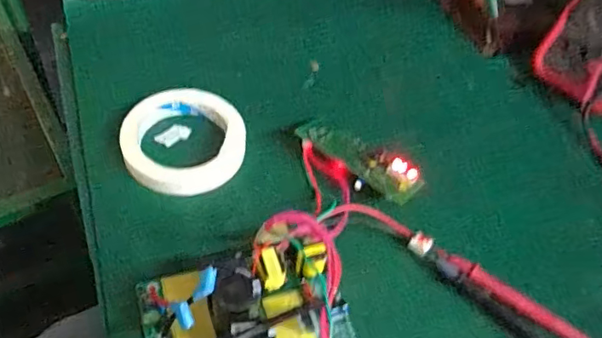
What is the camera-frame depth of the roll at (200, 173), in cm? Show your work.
Opposite edges: (119, 142), (246, 142)
Actual size parallel to the image plane ≈ 10.8 cm
Size in pixels = 246 - 119 = 127 px
Focal length ≈ 520 px
Distance from the camera = focal length * actual size / size in pixels = 520 * 10.8 / 127 = 44.2 cm
